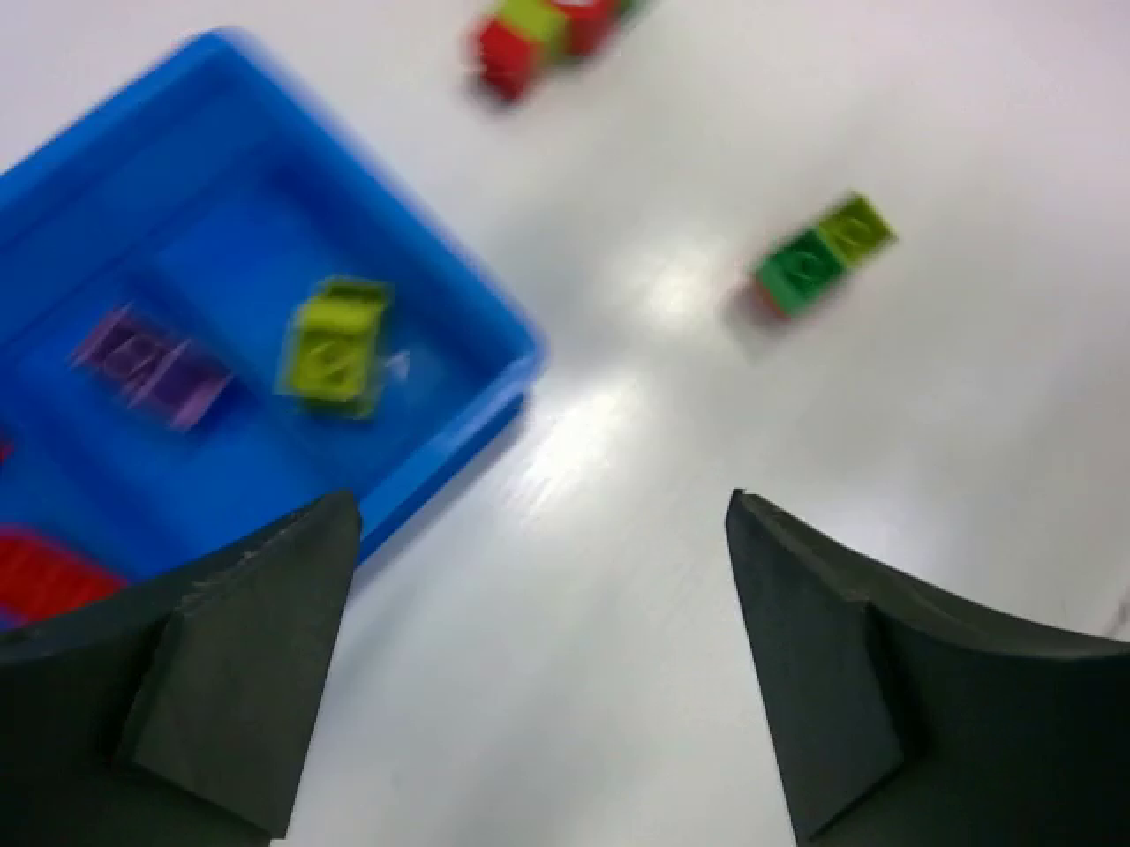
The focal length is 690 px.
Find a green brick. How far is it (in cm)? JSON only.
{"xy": [853, 230], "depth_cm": 33.7}
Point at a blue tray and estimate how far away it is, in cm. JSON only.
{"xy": [198, 202], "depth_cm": 33.7}
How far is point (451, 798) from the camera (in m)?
0.310
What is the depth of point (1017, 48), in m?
0.404
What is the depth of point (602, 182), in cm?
36.9
